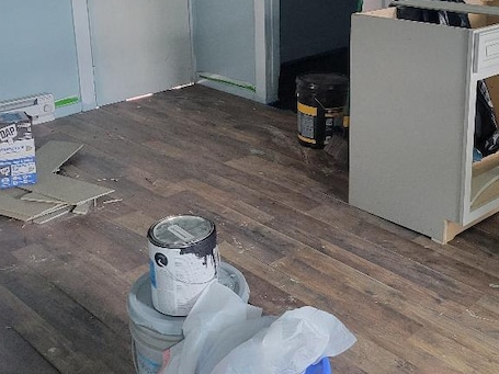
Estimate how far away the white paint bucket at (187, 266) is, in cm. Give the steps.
Endpoints: (182, 214), (182, 317)
Actual size: about 25.1 cm
Size in pixels = 317 - 214 = 103 px
Focal length: about 680 px
Depth = focal length * actual size / size in pixels = 680 * 25.1 / 103 = 165.7 cm
